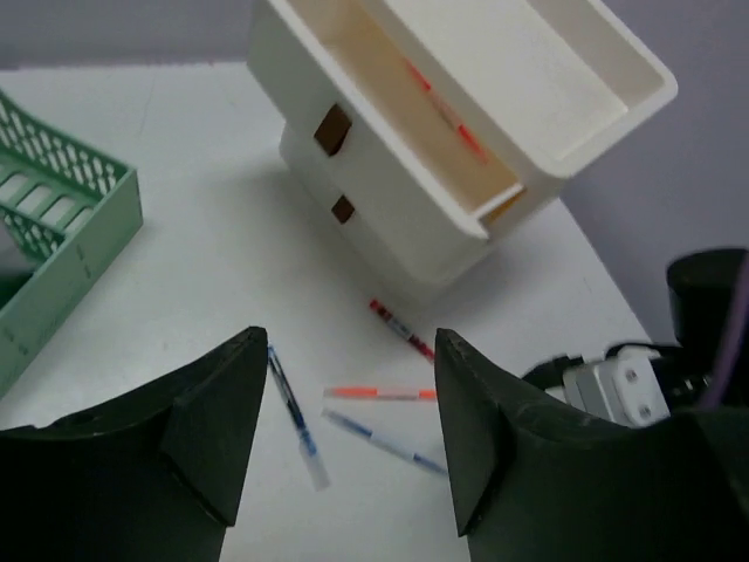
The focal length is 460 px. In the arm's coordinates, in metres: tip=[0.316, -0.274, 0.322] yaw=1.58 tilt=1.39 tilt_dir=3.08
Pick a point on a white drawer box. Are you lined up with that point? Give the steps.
White drawer box: pixel (440, 152)
Spot straight below the gripper: (228, 459)
Gap right in the picture ≈ 0.126 m
Gap up in the picture ≈ 0.241 m
Picture right, in the arm's axes = (cos(yaw), sin(yaw)) = (cos(1.58), sin(1.58)) = (-0.009, 1.000)
Picture up, in the arm's axes = (-sin(yaw), cos(yaw)) = (-1.000, -0.009)
Move = gap right × picture right + gap up × picture up = 0.126 × (-0.009, 1.000) + 0.241 × (-1.000, -0.009) = (-0.242, 0.124) m
New position = tip + move = (0.316, -0.274) + (-0.242, 0.124) = (0.074, -0.150) m
Length of the move = √((-0.242)² + 0.124²) = 0.272 m
Lined up (within 0.02 m)? 0.272 ≥ 0.02, so no
